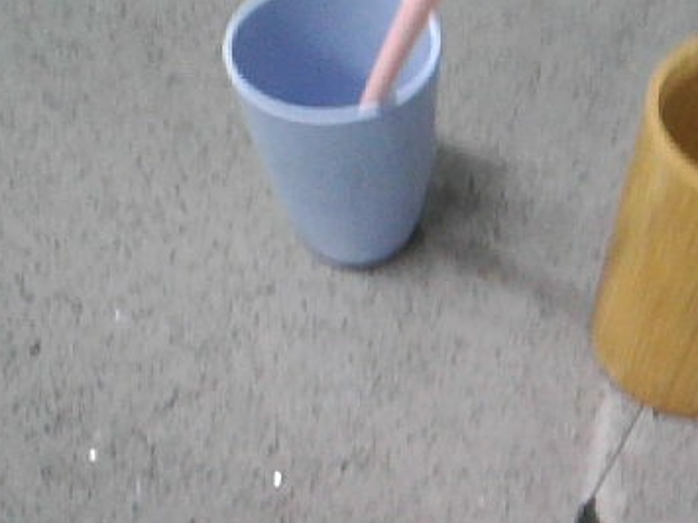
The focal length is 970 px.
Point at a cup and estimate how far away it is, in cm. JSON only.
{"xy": [333, 122], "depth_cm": 33.3}
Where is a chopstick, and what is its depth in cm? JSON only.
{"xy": [409, 20], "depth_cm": 27.7}
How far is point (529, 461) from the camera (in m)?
0.379
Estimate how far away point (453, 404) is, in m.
0.393
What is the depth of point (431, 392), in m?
0.396
